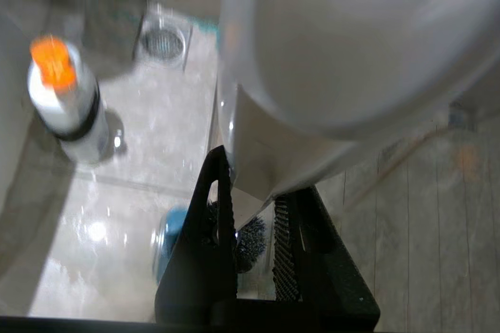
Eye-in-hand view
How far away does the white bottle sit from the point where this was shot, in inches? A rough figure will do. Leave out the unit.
11
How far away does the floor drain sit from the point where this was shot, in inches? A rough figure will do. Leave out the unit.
24
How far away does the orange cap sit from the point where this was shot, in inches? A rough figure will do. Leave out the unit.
11
